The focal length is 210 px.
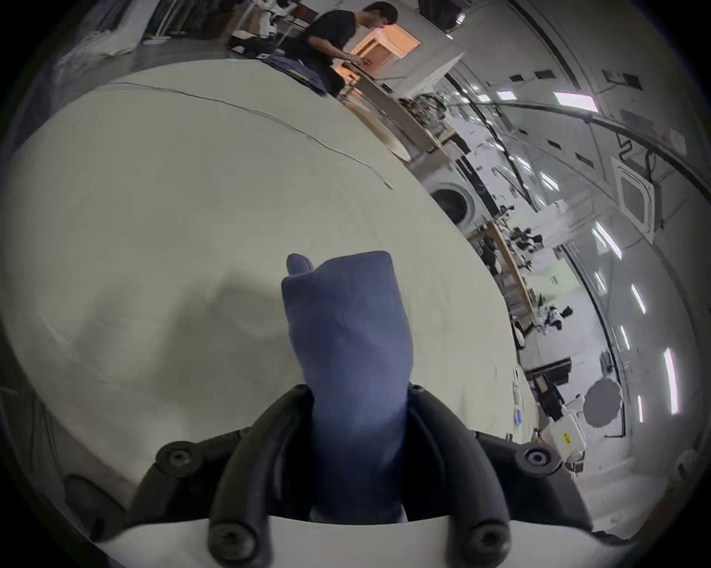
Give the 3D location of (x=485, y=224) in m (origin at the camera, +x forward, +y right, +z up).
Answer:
(1.503, 1.082, 0.500)

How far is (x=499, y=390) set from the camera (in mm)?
646

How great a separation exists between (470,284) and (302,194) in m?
0.751

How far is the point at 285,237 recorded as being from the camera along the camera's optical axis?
0.255 meters

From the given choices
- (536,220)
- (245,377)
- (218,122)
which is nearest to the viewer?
(245,377)

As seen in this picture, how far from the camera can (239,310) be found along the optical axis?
186mm

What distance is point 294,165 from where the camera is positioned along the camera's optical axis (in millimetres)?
316

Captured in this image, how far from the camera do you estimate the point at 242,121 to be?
263 millimetres

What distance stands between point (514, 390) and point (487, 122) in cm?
875.6

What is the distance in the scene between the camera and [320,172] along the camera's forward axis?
359 mm

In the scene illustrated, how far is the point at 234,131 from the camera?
245mm

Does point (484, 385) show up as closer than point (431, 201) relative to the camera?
Yes

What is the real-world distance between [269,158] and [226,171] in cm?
8.6

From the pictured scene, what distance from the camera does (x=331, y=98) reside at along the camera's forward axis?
2.128 feet

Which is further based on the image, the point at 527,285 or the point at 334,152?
the point at 527,285

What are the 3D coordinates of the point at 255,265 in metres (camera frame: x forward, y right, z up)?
(0.214, -0.110, 0.021)

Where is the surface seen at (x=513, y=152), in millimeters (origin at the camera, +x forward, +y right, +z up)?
(5504, 6018, 5068)

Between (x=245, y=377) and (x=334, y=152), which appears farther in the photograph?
(x=334, y=152)

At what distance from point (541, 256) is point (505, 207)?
2.020 metres

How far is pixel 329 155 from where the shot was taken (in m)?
0.408

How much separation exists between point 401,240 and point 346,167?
0.710ft

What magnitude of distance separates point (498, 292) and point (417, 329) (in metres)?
1.256

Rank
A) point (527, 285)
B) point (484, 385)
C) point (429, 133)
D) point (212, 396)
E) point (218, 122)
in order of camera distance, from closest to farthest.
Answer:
point (212, 396)
point (218, 122)
point (484, 385)
point (429, 133)
point (527, 285)
